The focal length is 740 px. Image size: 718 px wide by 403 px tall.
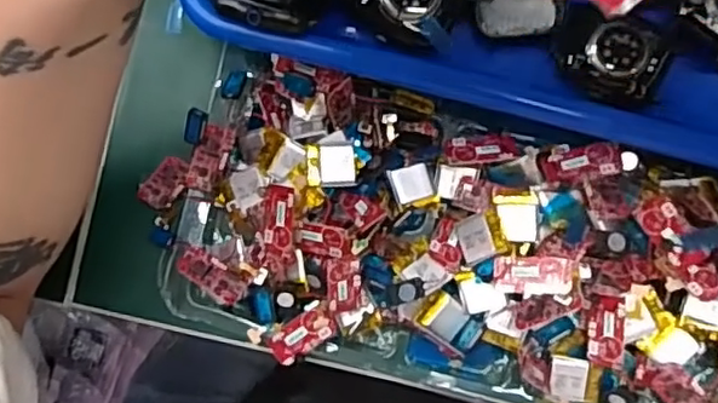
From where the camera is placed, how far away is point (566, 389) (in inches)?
12.63

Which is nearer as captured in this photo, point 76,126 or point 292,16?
point 76,126

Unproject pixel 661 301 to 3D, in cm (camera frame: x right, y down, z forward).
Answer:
(12.0, 4.0, 30.8)

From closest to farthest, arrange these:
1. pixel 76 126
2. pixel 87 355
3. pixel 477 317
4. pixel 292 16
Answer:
pixel 76 126, pixel 292 16, pixel 477 317, pixel 87 355

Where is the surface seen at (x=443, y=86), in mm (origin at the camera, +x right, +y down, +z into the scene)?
(36, -50, 319)

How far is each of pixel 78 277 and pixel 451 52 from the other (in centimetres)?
20.0

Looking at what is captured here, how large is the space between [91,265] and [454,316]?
6.70 inches

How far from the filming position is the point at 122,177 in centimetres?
34.6

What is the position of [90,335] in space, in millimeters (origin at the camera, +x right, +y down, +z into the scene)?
(-324, 162, 868)

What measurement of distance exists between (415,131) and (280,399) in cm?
25.1

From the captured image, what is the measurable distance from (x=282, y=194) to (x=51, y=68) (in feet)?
0.43

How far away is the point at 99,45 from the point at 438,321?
19.2cm

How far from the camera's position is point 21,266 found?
10.21 inches

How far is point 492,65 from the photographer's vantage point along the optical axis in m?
0.32

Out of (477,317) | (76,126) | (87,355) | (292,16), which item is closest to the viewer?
(76,126)

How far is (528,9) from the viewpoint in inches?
12.34

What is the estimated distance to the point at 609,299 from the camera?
306mm

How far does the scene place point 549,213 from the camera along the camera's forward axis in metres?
0.30

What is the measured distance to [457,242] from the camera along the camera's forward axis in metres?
0.31

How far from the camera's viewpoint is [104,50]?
0.619 ft

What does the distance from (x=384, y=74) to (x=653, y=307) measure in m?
0.14

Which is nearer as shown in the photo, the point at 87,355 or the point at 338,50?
the point at 338,50
